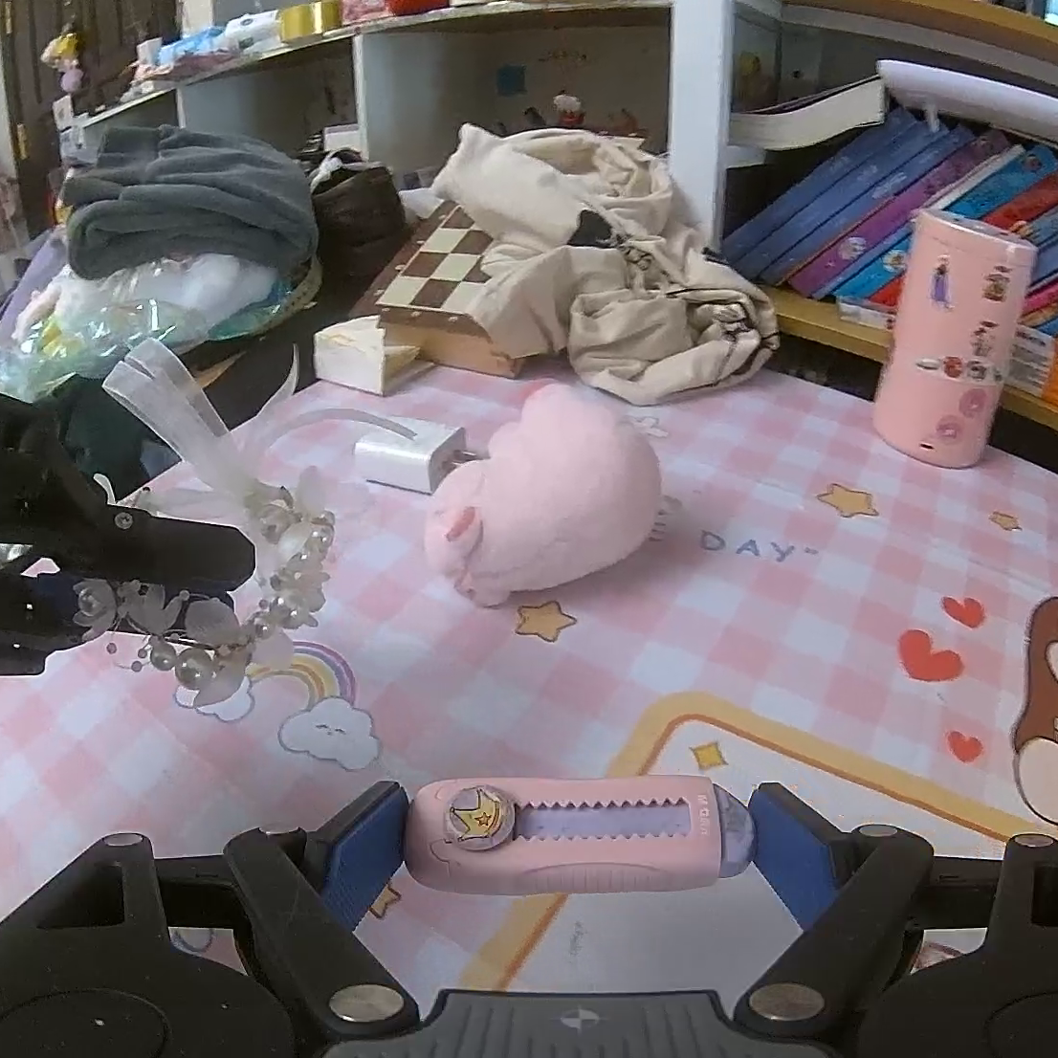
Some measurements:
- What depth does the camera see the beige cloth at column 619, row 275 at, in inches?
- About 18.3 in from the camera.
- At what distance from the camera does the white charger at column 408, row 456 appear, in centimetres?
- Looks like 37.7 cm.
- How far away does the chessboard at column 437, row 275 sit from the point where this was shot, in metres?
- Looks like 0.503 m.
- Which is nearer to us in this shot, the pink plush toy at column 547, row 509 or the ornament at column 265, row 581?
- That would be the ornament.
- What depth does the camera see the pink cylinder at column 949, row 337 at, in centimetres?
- Close to 37.4 cm.
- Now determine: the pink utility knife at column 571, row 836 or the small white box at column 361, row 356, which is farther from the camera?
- The small white box, I'd say.
